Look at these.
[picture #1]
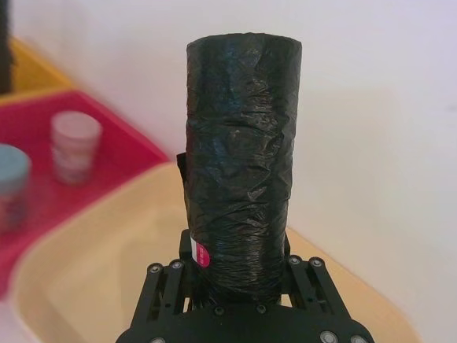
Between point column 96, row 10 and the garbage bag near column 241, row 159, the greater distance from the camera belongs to point column 96, row 10.
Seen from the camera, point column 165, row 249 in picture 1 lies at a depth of 14.3 inches.
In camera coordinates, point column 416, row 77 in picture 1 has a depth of 10.0 inches.
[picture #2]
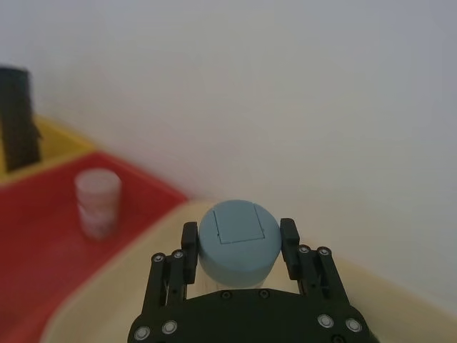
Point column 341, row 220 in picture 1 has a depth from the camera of 13.4 inches.
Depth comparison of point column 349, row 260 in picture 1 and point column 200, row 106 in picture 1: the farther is point column 349, row 260 in picture 1.
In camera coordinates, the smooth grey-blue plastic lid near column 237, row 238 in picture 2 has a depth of 6.2 inches.
